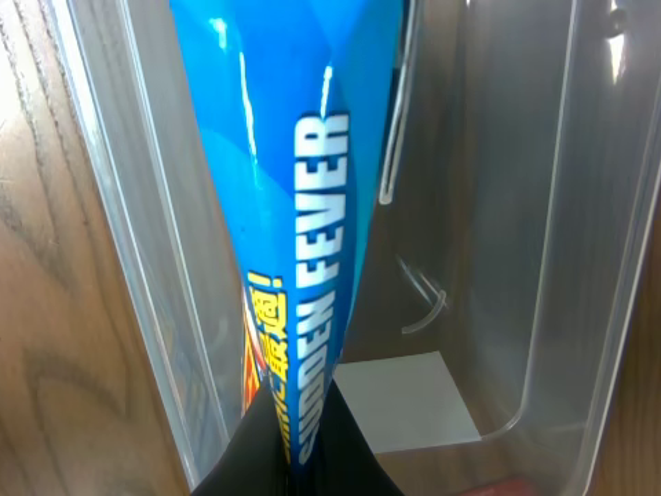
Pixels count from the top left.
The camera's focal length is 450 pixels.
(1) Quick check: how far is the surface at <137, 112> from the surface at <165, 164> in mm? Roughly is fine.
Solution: approx. 25 millimetres
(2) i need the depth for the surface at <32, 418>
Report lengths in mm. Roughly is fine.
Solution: approx. 243 millimetres
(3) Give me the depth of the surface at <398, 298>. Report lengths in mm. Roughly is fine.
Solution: approx. 239 millimetres
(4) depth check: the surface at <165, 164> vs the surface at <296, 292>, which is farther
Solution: the surface at <165, 164>
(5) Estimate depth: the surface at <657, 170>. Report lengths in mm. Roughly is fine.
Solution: approx. 227 millimetres
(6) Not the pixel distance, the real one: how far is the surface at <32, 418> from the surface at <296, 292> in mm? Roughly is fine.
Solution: approx. 262 millimetres
